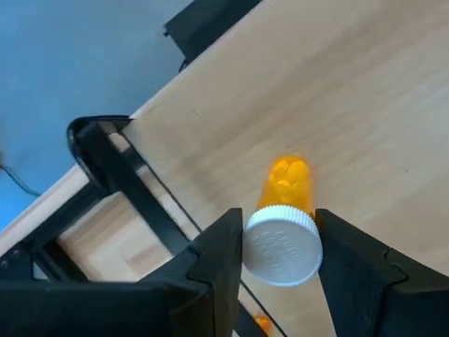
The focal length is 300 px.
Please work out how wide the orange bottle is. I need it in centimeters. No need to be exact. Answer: ~2 cm
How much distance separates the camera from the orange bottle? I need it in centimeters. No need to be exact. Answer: ~9 cm
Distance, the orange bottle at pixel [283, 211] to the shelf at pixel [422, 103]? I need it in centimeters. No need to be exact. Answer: ~10 cm
